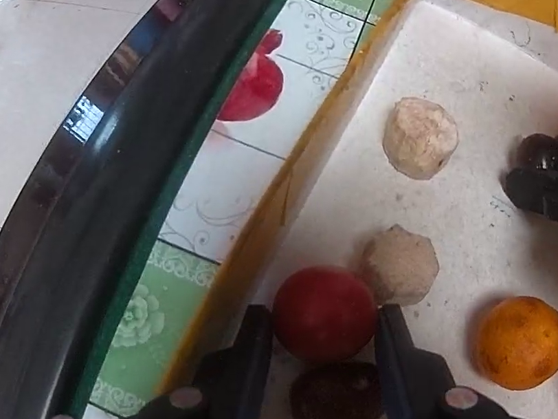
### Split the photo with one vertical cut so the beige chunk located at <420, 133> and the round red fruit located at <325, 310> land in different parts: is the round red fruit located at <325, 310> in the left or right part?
left

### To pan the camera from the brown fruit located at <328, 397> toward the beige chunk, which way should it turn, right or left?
right

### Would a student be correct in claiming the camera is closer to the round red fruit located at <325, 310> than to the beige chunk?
yes

